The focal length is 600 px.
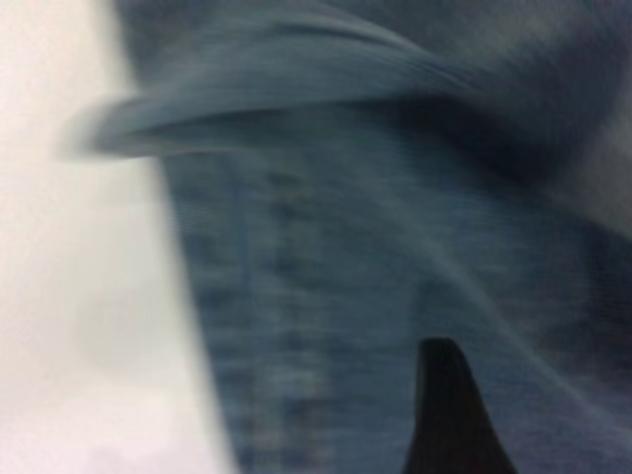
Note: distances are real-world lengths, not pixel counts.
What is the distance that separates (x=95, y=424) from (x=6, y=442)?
0.074ft

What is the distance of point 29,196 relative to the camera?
14.3 centimetres

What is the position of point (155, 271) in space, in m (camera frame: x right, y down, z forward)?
(-0.040, 0.006, 0.144)

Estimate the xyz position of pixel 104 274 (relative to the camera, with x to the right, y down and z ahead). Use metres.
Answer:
(-0.052, 0.007, 0.144)

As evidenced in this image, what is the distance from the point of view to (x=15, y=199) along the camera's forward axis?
0.471ft

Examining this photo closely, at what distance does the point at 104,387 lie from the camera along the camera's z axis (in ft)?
0.46

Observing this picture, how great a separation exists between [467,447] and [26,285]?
0.11m

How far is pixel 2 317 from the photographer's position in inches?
5.64

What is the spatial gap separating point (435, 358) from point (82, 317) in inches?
3.23

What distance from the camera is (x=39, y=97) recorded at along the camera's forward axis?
0.14m

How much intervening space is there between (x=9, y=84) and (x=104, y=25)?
26mm

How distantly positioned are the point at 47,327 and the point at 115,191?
0.04m

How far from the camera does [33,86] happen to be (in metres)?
0.14

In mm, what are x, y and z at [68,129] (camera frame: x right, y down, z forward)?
(-60, -27, 144)

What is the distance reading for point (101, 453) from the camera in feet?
0.46

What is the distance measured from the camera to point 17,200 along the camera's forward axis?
143 mm

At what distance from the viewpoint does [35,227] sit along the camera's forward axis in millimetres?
143

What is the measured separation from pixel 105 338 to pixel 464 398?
85 mm
